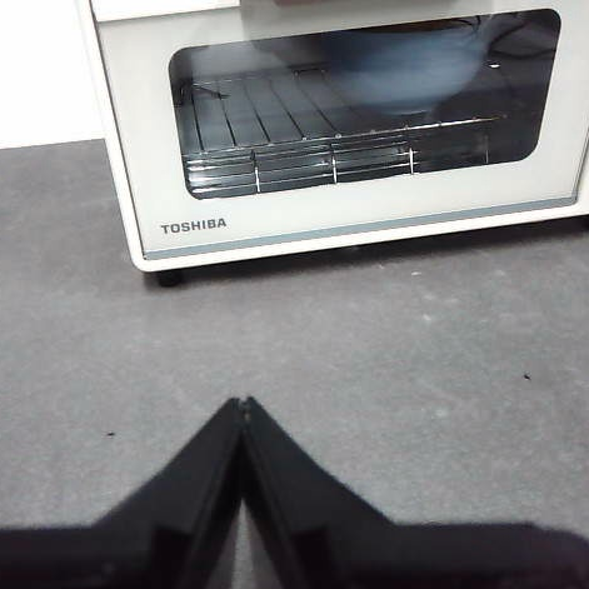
Q1. Does the hand have to go higher or lower in its camera image to point at the oven? Tell me briefly.
A1. Up from the camera's view.

Q2. Sideways adjustment for the oven? Use m. Answer in a sentence.
A2. It's 0.011 m to the right.

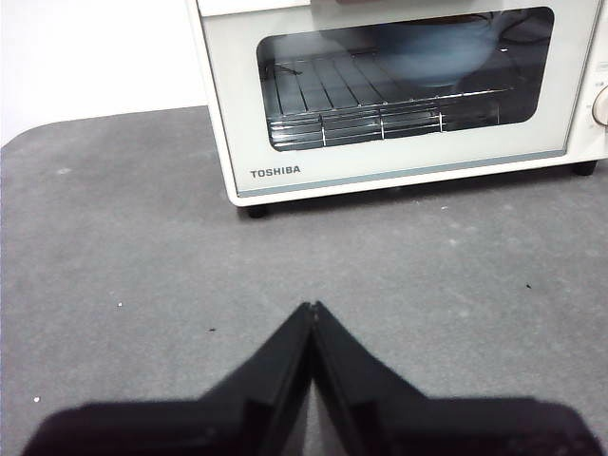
Q3. Does the hand have to go higher or lower in its camera image to point at the oven? Tell me briefly.
A3. Up from the camera's view.

Q4. Sideways adjustment for the oven? Use m. Answer in a sentence.
A4. It's 0.070 m to the right.

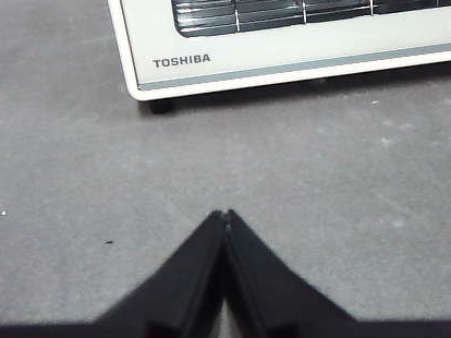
Q5. Does the hand have to go higher or lower in its camera image to point at the oven? Tell me briefly.
A5. Up from the camera's view.

Q6. Sideways adjustment for the oven? Use m. Answer in a sentence.
A6. It's 0.008 m to the left.

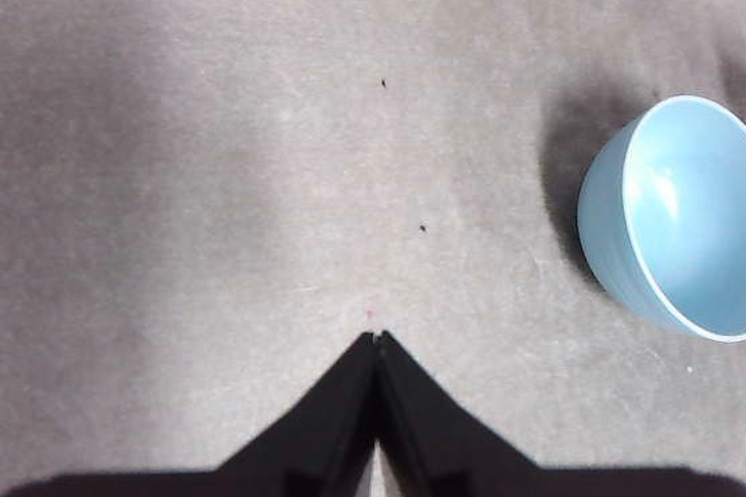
Q7. Sideways adjustment for the blue bowl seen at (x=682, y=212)? Use m. Answer in a sentence.
A7. It's 0.174 m to the right.

